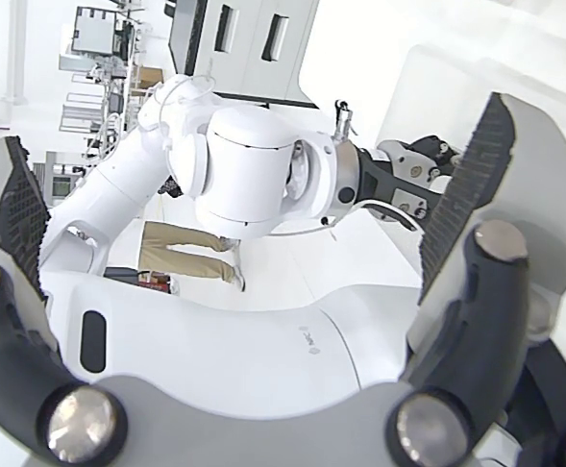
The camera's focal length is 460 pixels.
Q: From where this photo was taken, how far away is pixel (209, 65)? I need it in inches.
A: Roughly 39.9 in.
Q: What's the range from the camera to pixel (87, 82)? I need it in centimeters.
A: Roughly 462.7 cm.
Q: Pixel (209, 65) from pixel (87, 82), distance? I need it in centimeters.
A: Roughly 427.5 cm.
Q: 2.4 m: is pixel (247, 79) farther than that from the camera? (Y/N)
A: N.
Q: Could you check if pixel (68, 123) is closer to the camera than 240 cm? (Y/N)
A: N.
